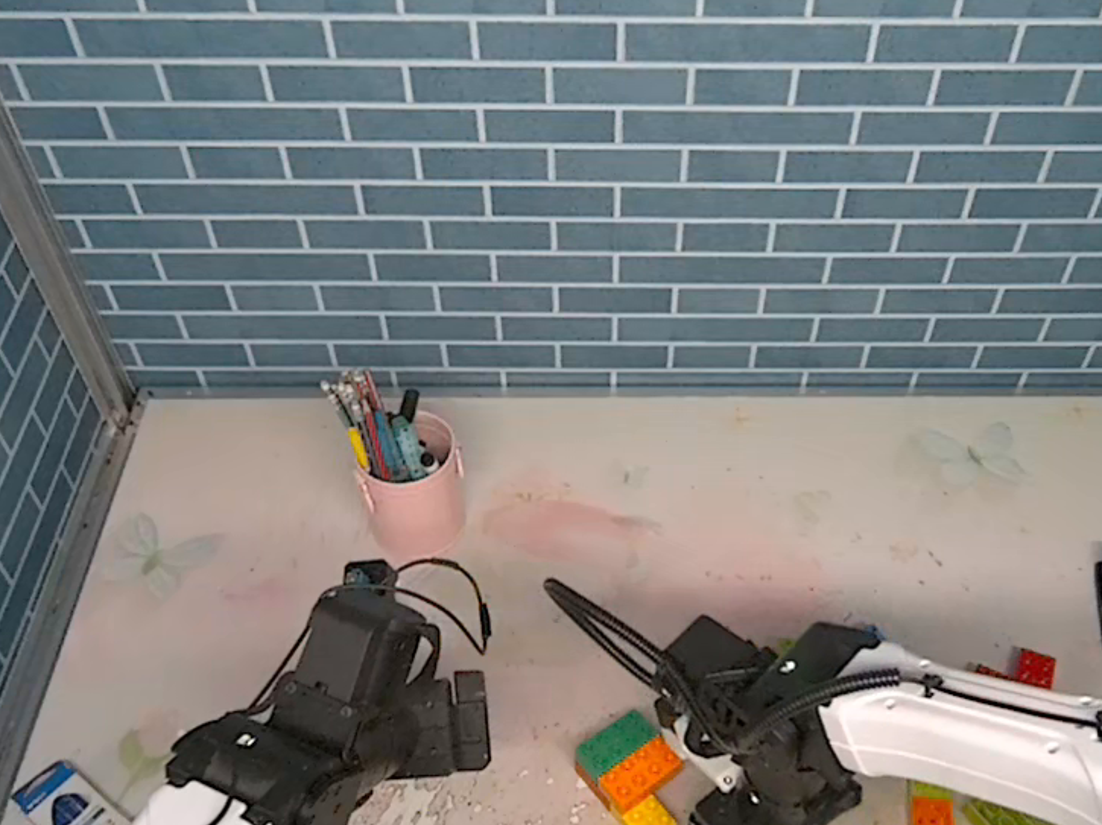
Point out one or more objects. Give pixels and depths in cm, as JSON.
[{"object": "blue white card box", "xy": [38, 789], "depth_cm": 92.3}]
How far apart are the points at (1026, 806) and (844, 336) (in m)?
0.74
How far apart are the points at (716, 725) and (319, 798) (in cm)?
26.5
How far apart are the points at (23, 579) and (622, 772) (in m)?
0.62
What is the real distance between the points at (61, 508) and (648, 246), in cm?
66.7
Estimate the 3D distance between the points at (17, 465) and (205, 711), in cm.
31.3
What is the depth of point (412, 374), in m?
1.26
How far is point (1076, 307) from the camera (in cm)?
119.0
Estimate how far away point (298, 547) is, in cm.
111.8
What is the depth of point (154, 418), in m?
1.23
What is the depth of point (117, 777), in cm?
94.1
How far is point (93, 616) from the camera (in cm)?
106.4
